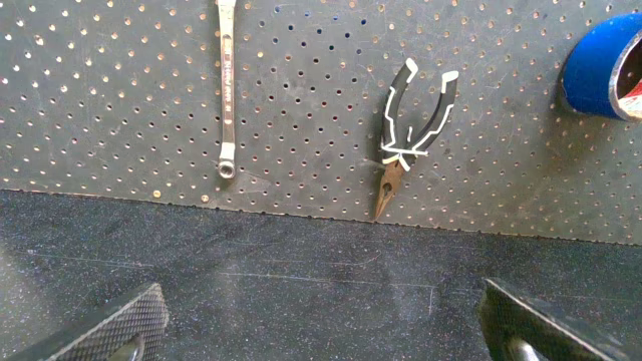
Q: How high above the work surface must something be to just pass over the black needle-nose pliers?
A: 17.5 centimetres
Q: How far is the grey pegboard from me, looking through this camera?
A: 31.4 centimetres
